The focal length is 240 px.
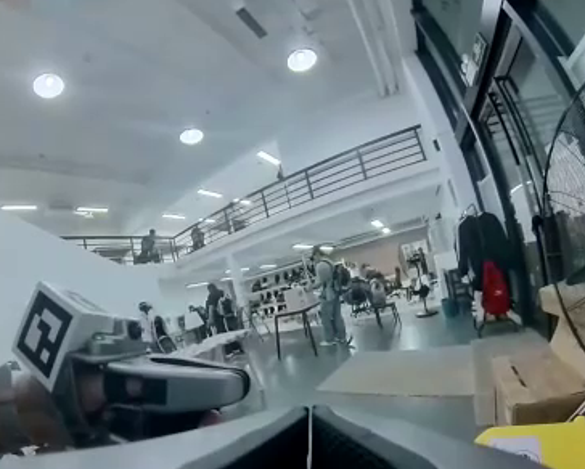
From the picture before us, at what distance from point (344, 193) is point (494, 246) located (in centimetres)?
327.6

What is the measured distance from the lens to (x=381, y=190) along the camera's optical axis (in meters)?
4.898

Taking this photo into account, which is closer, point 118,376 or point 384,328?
point 118,376

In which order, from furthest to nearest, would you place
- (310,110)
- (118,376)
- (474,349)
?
1. (310,110)
2. (474,349)
3. (118,376)

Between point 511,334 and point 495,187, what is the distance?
5.800 ft

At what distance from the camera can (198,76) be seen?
4.052 m

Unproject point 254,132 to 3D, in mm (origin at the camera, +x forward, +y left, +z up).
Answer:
(5430, 843, 2289)

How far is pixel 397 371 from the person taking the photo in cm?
212.6

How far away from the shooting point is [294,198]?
225.80 inches

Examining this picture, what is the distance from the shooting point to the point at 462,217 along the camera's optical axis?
2.851 metres

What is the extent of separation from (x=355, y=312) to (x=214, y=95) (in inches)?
194.49

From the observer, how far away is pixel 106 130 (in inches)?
164.00

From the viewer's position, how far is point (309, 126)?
574.6cm

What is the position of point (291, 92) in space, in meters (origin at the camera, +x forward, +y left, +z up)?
(4.871, 0.044, 2.942)

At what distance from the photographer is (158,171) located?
17.768 ft

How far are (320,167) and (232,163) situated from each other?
2.089m

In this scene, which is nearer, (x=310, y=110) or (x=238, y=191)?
(x=310, y=110)

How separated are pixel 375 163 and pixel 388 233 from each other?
5.115ft

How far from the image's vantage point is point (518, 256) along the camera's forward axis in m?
2.135

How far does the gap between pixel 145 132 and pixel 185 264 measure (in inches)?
133.20

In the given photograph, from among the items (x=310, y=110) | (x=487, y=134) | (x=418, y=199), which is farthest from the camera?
(x=310, y=110)

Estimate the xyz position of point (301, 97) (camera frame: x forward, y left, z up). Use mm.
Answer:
(5015, -155, 2919)

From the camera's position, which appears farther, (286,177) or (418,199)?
(286,177)
